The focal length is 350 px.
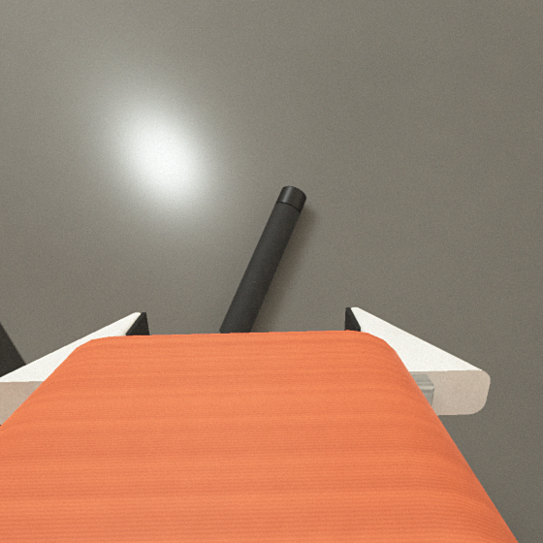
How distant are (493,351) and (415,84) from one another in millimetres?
206

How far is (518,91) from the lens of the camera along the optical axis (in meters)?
0.262

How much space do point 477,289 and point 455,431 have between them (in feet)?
0.289

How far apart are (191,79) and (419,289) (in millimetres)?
250

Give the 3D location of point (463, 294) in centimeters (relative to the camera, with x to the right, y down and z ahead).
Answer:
(12.4, 1.5, 22.4)

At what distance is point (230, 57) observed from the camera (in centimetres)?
29.7

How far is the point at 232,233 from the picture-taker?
0.250 metres

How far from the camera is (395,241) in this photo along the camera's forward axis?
23.8cm

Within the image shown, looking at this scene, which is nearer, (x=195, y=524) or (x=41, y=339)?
(x=195, y=524)

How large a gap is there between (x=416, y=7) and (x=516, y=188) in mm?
181

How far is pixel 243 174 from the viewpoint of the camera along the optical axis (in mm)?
263

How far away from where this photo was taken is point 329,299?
0.231m

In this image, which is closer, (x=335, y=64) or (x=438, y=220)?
(x=438, y=220)

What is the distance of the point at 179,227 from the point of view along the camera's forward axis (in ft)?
0.838

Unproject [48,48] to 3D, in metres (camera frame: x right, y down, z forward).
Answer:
(-0.205, -0.205, 0.319)

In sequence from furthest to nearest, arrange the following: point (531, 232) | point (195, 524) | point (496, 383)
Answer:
point (531, 232) → point (496, 383) → point (195, 524)

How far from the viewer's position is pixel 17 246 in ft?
0.863
